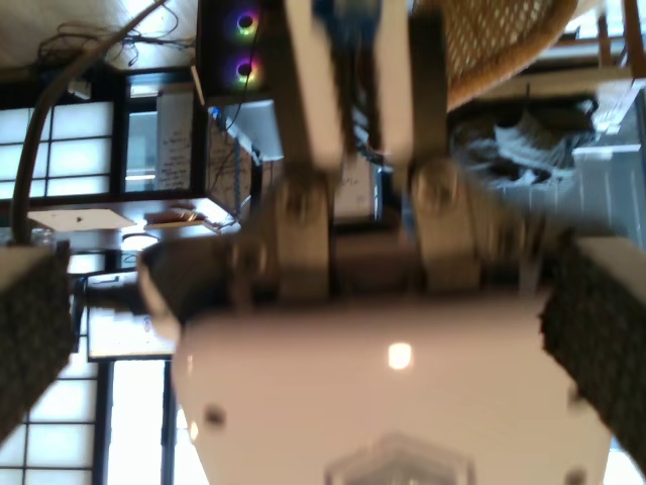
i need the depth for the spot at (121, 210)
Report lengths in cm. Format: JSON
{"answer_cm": 183.9}

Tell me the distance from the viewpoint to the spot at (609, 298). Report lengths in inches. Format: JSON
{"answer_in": 4.5}

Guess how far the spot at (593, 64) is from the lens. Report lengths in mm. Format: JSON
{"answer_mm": 2157}

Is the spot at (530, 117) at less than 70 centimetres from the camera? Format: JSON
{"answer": false}

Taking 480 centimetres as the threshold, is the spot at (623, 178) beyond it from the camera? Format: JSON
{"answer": false}

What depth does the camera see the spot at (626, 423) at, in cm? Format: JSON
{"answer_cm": 10.9}

